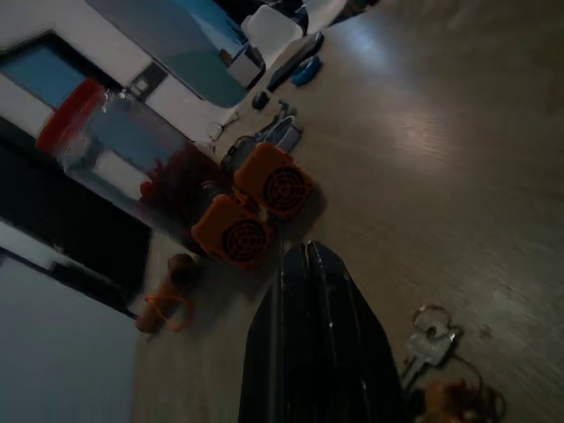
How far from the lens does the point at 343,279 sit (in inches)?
3.16

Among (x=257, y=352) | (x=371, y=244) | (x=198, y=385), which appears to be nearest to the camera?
(x=257, y=352)

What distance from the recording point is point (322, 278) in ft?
0.266

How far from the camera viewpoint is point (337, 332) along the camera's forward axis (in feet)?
0.224

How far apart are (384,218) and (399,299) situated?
0.246 ft

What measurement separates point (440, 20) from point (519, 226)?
0.311m

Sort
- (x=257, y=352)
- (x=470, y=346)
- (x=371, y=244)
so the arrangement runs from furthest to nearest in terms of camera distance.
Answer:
(x=371, y=244) → (x=470, y=346) → (x=257, y=352)

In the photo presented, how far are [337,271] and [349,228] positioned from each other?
21.9 cm

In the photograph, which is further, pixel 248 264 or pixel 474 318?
pixel 248 264

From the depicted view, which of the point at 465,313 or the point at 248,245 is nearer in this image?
the point at 465,313

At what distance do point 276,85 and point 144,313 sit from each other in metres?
0.601

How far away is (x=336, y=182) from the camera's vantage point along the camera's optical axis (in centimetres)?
35.6

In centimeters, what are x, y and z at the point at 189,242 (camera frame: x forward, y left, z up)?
(54.2, 14.3, -4.4)

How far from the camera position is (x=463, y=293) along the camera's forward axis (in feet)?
0.602

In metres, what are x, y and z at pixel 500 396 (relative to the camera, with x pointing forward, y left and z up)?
(0.144, -0.093, -0.076)

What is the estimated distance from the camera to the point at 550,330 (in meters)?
0.144

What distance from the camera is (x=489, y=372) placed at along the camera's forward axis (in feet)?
0.499

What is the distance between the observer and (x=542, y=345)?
14.3cm

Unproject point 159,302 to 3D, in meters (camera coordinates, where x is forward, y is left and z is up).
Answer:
(0.537, 0.188, -0.137)

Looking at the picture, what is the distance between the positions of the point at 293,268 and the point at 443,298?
139mm

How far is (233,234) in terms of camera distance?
0.377 meters

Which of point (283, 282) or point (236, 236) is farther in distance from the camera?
point (236, 236)

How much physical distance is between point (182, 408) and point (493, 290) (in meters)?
0.318
